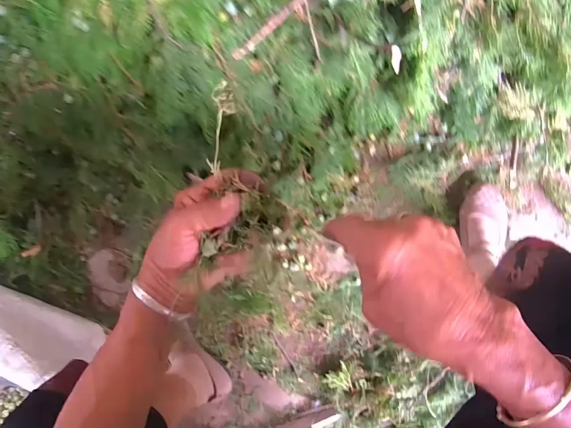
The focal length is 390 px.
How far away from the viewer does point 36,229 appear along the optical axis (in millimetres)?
663

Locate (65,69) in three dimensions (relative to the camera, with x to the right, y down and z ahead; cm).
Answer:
(-33.4, -22.3, 49.5)

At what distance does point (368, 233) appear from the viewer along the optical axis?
218 mm

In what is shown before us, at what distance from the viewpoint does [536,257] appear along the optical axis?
0.40 meters

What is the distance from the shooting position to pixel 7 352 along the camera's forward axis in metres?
0.53

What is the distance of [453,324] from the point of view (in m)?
0.19

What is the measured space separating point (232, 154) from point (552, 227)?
62.1cm

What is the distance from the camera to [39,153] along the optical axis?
62.7 centimetres

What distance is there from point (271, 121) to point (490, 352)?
476 millimetres

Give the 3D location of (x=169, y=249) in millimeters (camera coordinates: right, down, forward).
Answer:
(-94, 29, 303)

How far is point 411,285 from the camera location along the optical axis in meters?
0.20

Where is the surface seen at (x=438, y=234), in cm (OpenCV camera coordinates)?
(9.2, 1.3, 22.1)

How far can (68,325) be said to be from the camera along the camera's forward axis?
63.2 centimetres

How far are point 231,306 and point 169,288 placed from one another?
36.5cm

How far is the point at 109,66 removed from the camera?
0.50 m

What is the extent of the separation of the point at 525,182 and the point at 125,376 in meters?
0.70
